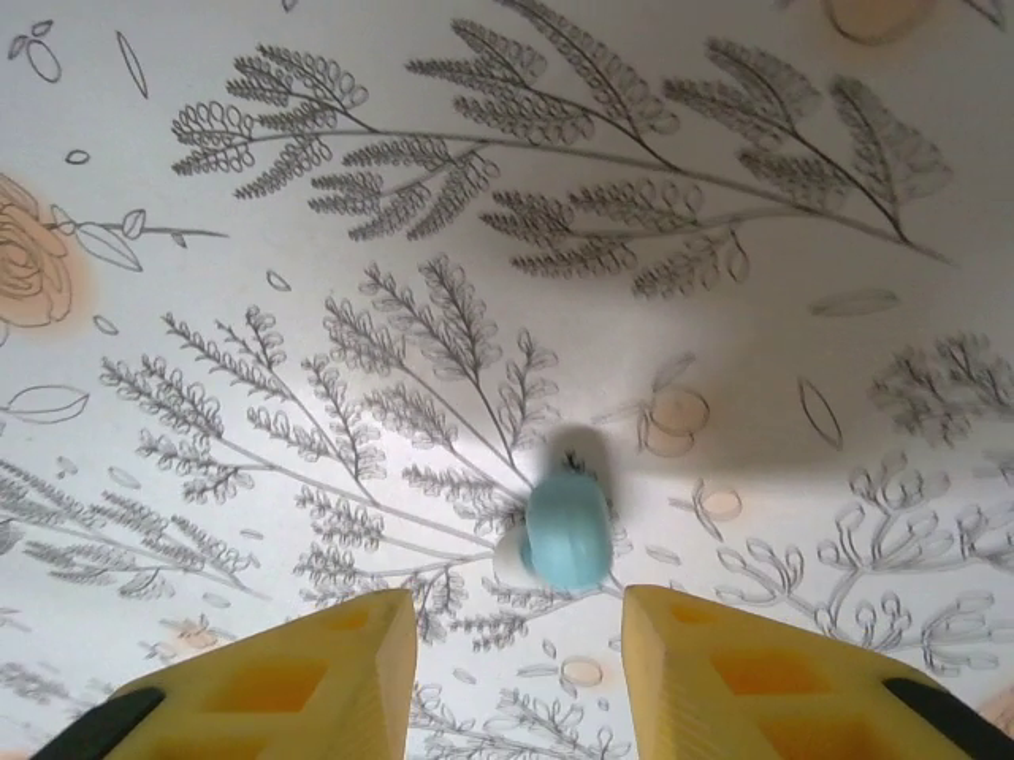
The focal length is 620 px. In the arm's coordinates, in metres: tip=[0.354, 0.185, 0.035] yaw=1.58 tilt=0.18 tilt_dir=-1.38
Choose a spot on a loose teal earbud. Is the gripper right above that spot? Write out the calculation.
Loose teal earbud: at (566, 531)
Spot straight below the gripper: (532, 553)
Error right in the picture: about 0.006 m
Error up in the picture: about 0.006 m
Picture right, in the arm's axes = (cos(yaw), sin(yaw)) = (cos(1.58), sin(1.58)) = (-0.009, 1.000)
Picture up, in the arm's axes = (-sin(yaw), cos(yaw)) = (-1.000, -0.009)
Move = error right * picture right + error up * picture up = 0.006 * (-0.009, 1.000) + 0.006 * (-1.000, -0.009) = (-0.006, 0.006) m
Goal = tip + move = (0.354, 0.185) + (-0.006, 0.006) = (0.348, 0.191) m
Distance to move = sqrt((-0.006)^2 + 0.006^2) = 0.008 m
Lined up (within 0.02 m)? 0.008 < 0.02, so yes
